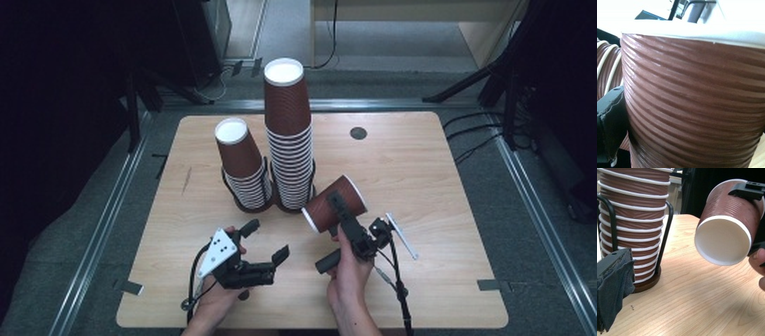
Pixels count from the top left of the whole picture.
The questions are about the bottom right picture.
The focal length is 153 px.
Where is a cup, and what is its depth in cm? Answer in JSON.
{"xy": [726, 227], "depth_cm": 15.2}
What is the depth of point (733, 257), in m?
0.17
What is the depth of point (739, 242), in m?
0.15
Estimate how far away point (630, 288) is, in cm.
8.6
